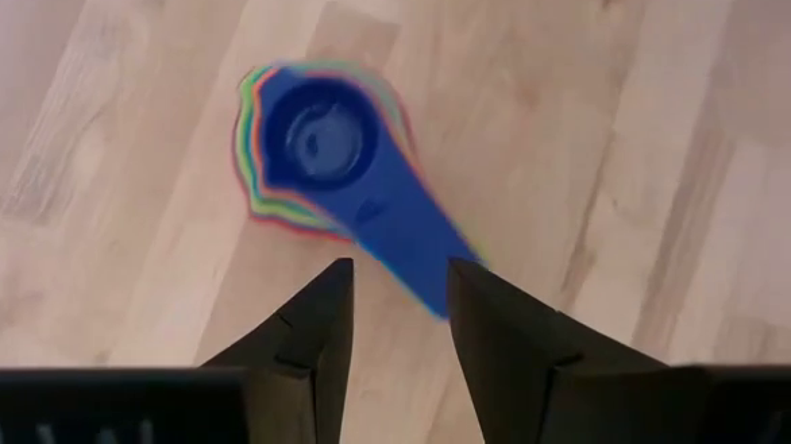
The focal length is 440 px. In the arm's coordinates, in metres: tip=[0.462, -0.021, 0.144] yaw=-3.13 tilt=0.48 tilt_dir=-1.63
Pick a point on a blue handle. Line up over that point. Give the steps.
Blue handle: pixel (420, 240)
Spot straight below the gripper: (373, 270)
Gap right in the picture ≈ 0.017 m
Gap up in the picture ≈ 0.014 m
Picture right, in the arm's axes = (cos(yaw), sin(yaw)) = (cos(-3.13), sin(-3.13)) = (-1.000, -0.012)
Picture up, in the arm's axes = (-sin(yaw), cos(yaw)) = (0.012, -1.000)
Move = gap right × picture right + gap up × picture up = 0.017 × (-1.000, -0.012) + 0.014 × (0.012, -1.000) = (-0.017, -0.014) m
Target = tip + move = (0.462, -0.021) + (-0.017, -0.014) = (0.445, -0.035) m
Distance to move = √((-0.017)² + (-0.014)²) = 0.022 m
Already lined up (within 0.02 m)? 0.022 ≥ 0.02, so no
